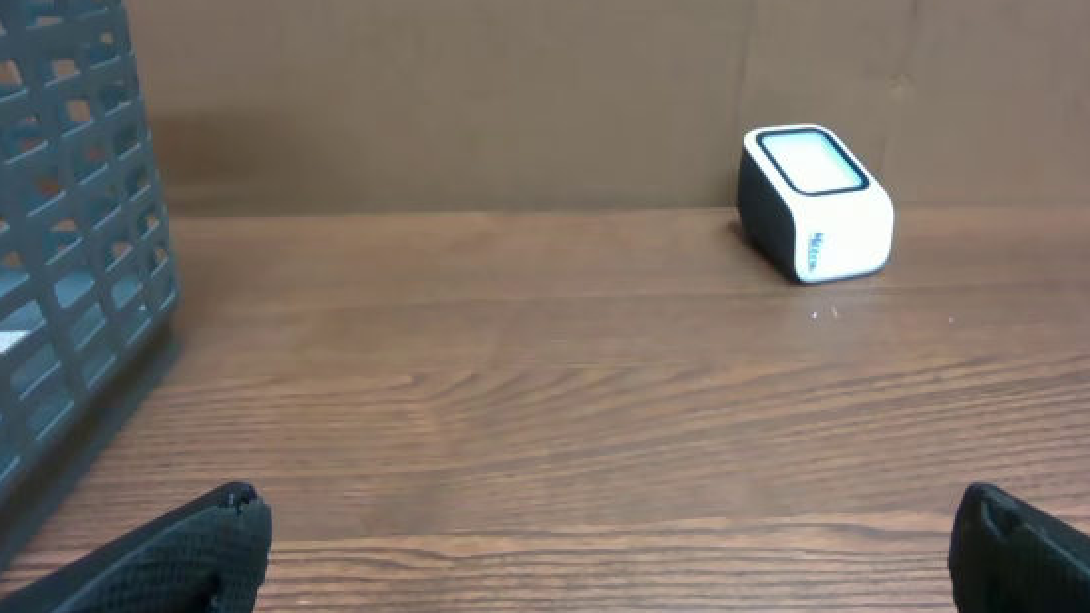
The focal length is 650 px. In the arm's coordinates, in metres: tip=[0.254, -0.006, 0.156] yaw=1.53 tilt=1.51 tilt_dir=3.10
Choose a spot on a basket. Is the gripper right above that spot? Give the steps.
Basket: pixel (62, 229)
Spot straight below the gripper: below the picture
Gap right in the picture: about -0.244 m
Gap up in the picture: about 0.201 m
Picture right, in the arm's axes = (cos(yaw), sin(yaw)) = (cos(1.53), sin(1.53)) = (0.041, 0.999)
Picture up, in the arm's axes = (-sin(yaw), cos(yaw)) = (-0.999, 0.041)
Move = gap right * picture right + gap up * picture up = -0.244 * (0.041, 0.999) + 0.201 * (-0.999, 0.041) = (-0.211, -0.236) m
Target = tip + move = (0.254, -0.006) + (-0.211, -0.236) = (0.043, -0.242) m
Distance to move = sqrt((-0.211)^2 + (-0.236)^2) = 0.317 m
Lined up (within 0.02 m)? 0.317 >= 0.02, so no
